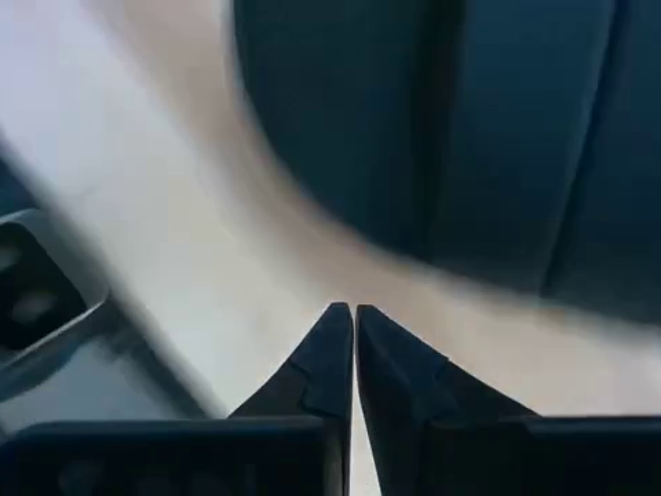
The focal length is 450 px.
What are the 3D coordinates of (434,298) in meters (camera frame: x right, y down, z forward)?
(0.032, 0.016, 0.141)

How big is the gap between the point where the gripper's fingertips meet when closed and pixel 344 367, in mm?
38

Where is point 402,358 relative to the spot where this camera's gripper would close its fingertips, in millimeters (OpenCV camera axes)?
(4, 0, -34)

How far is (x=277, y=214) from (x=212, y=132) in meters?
0.03

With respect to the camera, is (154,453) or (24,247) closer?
(154,453)

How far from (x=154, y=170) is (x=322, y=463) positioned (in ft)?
0.45

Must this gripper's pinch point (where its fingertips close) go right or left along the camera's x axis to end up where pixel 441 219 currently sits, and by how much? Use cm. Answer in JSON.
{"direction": "right", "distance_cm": 2.4}

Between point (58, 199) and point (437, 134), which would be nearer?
point (437, 134)

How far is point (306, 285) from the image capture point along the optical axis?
0.493 ft

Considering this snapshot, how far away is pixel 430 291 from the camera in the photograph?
0.14m

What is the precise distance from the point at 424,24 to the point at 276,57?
0.04 m

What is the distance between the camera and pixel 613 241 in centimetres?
12.3

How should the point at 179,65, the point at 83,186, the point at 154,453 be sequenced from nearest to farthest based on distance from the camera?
1. the point at 154,453
2. the point at 179,65
3. the point at 83,186

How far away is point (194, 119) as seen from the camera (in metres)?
0.14

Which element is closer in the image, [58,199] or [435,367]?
[435,367]

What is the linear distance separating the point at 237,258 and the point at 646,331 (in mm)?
127

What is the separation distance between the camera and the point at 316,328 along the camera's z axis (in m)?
0.09

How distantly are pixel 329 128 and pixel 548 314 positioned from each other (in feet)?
0.28

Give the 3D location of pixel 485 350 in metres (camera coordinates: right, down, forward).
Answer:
(0.049, 0.032, 0.142)

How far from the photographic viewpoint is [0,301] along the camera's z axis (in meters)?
0.14

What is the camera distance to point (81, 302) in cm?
15.5

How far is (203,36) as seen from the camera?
5.25 inches

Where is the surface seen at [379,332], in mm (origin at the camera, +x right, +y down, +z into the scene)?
(9, 16, 88)

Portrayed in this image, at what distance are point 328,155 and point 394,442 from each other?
0.283ft

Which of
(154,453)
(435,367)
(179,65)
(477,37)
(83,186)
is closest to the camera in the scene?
(154,453)

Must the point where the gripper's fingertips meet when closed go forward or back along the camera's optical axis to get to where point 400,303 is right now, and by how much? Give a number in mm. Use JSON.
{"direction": "forward", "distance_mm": 34}

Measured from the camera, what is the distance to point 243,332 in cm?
16.1
